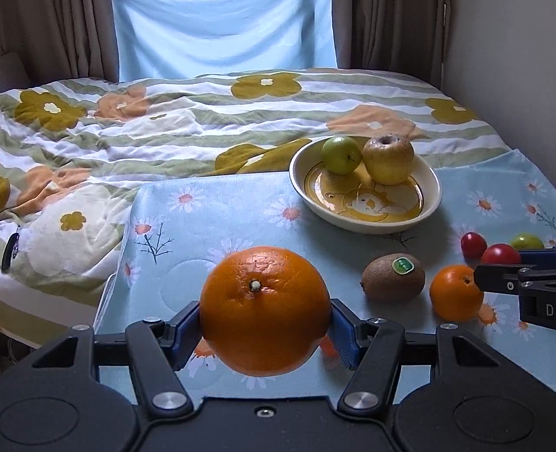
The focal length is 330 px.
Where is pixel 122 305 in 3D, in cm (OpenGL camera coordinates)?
(-15.8, -8.1, -29.7)

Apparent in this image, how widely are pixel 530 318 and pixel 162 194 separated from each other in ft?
1.45

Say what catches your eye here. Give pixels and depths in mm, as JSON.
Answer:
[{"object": "rumpled floral quilt", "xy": [105, 141], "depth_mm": 959}, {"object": "kiwi", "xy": [393, 278], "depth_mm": 290}]

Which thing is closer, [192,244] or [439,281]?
[439,281]

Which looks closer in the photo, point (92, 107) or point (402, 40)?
point (92, 107)

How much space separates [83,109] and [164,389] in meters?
1.41

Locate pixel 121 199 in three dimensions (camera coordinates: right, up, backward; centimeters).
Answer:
(-38.5, 6.7, -73.6)

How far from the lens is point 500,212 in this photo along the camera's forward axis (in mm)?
399

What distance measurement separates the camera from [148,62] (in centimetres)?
147.1

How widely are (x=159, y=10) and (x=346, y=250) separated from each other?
1.60 m

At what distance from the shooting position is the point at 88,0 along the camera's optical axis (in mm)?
1055

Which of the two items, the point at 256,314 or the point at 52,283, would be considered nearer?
the point at 256,314

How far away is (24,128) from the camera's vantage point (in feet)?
2.86

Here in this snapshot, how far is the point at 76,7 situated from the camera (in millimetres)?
1040

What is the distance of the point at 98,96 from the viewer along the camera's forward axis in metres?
1.20

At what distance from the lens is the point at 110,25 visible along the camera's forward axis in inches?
48.39

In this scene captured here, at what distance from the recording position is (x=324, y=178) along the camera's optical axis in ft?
1.47

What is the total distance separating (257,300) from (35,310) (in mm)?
722
